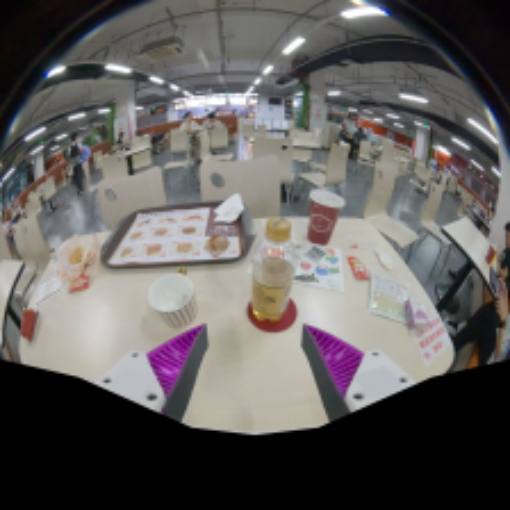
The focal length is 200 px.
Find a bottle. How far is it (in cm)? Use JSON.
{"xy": [274, 272], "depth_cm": 23.8}
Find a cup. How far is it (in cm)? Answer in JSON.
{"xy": [171, 297], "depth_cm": 32.5}
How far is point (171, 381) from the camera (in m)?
0.075
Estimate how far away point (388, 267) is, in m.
0.433
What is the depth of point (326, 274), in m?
0.418
